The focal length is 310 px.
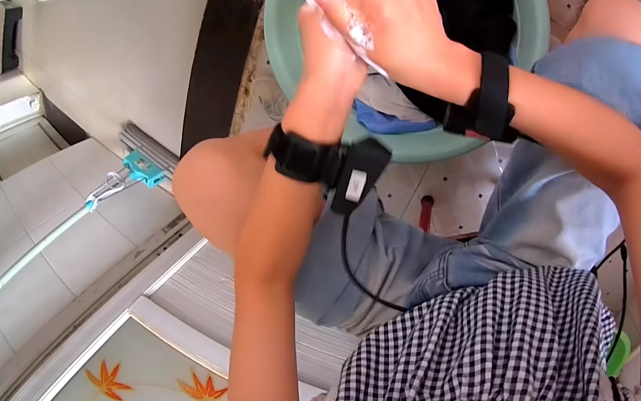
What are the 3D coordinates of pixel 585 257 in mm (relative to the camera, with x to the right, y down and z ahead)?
(301, 77, 259)

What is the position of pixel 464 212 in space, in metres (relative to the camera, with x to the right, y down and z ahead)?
(0.346, 0.036, 0.696)

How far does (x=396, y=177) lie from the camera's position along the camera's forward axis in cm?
72.3

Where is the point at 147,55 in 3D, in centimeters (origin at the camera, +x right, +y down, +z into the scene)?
(-55.3, -43.0, 78.4)

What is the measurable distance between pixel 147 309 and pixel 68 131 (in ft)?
3.645

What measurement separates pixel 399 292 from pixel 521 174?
0.214m

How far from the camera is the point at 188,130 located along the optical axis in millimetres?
837

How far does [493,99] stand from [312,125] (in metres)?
0.138

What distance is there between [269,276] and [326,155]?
0.387 ft

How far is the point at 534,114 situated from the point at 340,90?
150 millimetres

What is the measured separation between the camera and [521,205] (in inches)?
12.31

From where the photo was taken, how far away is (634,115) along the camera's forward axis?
0.152 metres

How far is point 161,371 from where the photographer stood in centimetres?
47.4

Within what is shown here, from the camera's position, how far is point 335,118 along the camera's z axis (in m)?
0.241

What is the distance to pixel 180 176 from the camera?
327 mm

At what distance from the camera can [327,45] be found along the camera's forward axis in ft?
0.689

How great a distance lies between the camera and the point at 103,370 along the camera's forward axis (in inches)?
16.59

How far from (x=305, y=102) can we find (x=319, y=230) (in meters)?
0.154
